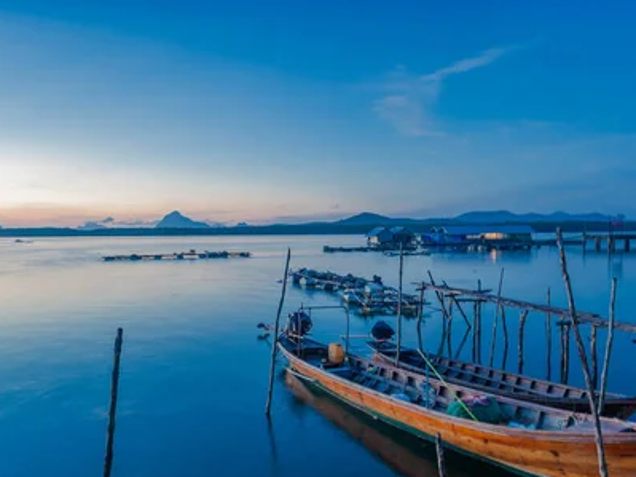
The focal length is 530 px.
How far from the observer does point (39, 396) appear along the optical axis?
1847 centimetres

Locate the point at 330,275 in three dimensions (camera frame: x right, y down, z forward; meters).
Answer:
(1.23, 3.39, 47.59)

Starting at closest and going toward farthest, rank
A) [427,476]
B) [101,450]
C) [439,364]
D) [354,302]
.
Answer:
[427,476]
[101,450]
[439,364]
[354,302]

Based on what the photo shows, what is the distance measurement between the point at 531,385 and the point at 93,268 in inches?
2515

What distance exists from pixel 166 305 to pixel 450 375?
88.4ft

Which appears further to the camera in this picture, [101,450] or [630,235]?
[630,235]

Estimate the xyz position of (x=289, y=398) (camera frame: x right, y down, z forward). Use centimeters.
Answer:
(-92, 525, 1720)

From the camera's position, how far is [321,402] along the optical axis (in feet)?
54.1

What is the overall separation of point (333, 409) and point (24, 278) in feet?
168

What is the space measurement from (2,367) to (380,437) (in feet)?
56.2

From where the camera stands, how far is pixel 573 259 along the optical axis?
67.0m

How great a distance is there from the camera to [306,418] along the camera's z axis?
50.1 ft

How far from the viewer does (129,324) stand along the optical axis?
31392 mm

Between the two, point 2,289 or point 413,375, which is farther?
point 2,289

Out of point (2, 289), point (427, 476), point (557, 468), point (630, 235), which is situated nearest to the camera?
point (557, 468)

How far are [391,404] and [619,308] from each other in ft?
85.9

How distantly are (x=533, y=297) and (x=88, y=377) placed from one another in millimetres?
29579

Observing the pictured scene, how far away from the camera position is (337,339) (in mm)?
26589

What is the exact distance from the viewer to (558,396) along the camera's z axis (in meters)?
12.6

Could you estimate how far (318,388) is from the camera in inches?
691

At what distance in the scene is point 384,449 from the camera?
12.9m

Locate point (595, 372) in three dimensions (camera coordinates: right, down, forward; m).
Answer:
(7.55, 3.65, 13.82)

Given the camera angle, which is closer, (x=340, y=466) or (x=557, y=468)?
(x=557, y=468)
